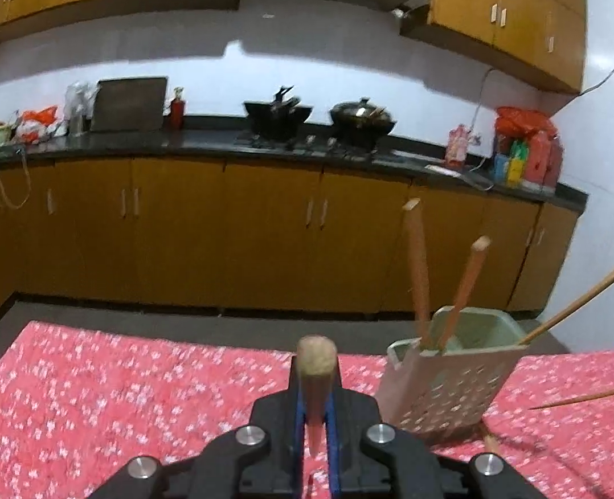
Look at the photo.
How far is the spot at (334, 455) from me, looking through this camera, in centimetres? ~7.3 centimetres
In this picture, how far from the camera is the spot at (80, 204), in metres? ~1.255 metres
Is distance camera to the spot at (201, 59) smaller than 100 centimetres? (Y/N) N
